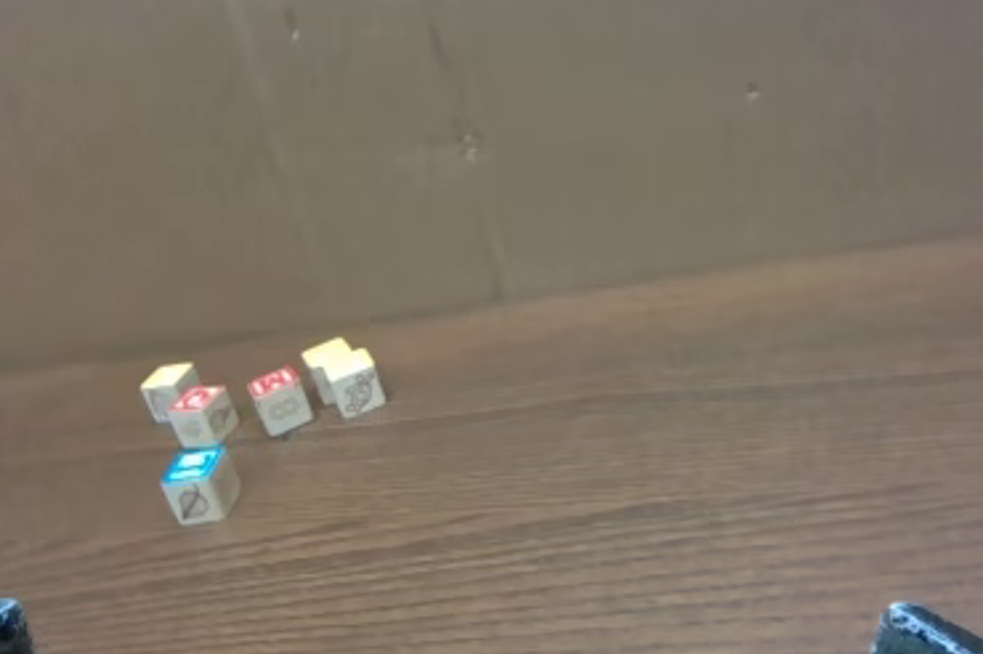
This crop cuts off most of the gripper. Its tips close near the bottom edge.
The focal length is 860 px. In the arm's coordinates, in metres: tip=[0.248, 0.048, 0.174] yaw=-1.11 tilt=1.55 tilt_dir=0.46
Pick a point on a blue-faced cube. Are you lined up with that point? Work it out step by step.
Blue-faced cube: at (203, 485)
Spot straight below the gripper: below the picture
Gap right in the picture ≈ -0.183 m
Gap up in the picture ≈ 0.320 m
Picture right, in the arm's axes = (cos(yaw), sin(yaw)) = (cos(-1.11), sin(-1.11)) = (0.445, -0.896)
Picture up, in the arm's axes = (-sin(yaw), cos(yaw)) = (0.896, 0.445)
Move = gap right · picture right + gap up · picture up = -0.183 · (0.445, -0.896) + 0.320 · (0.896, 0.445) = (0.205, 0.306) m
Goal = tip + move = (0.248, 0.048) + (0.205, 0.306) = (0.453, 0.354) m
Distance to move = √(0.205² + 0.306²) = 0.368 m
Lined up (within 0.02 m)? 0.368 ≥ 0.02, so no
